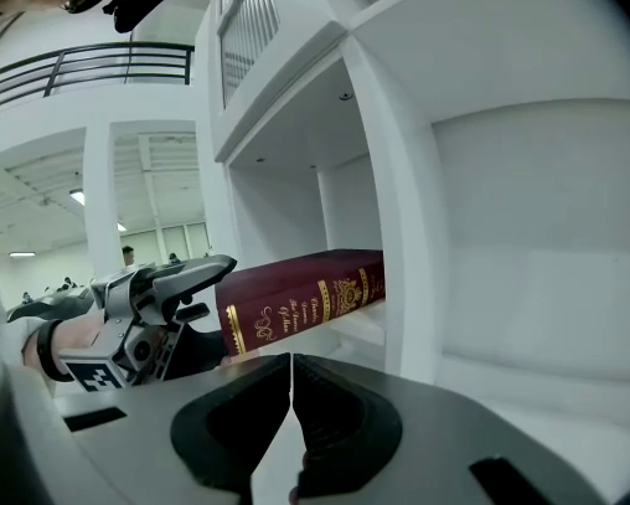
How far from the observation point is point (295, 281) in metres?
0.17

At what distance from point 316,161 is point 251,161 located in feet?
0.44

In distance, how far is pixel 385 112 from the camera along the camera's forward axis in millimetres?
118

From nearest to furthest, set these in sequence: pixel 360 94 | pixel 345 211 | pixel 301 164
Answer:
1. pixel 360 94
2. pixel 301 164
3. pixel 345 211

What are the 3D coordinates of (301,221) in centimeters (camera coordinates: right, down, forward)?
(-2.8, -7.0, 41.5)

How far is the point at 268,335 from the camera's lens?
13.8 centimetres

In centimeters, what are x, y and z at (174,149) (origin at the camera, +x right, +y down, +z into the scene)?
(-177.9, -137.9, 188.1)

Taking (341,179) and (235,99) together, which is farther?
(341,179)

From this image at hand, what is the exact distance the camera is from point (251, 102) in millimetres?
183

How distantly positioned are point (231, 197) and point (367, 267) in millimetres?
262

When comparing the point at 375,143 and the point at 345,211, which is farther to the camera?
the point at 345,211

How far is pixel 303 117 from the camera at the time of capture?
204 millimetres

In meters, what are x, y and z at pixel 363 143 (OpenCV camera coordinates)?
(0.088, -0.191, 0.305)

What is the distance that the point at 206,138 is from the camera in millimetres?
1109

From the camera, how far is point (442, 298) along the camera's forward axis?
0.24 meters

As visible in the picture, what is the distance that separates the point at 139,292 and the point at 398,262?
229 millimetres

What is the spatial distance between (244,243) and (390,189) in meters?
0.27

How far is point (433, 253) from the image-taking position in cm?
18.8

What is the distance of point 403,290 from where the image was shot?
0.12m

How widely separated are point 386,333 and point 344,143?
0.965 ft

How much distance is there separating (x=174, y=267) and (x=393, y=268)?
0.19m

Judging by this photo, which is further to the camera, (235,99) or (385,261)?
(235,99)

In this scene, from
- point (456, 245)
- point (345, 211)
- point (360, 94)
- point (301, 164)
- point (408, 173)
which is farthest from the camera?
point (345, 211)
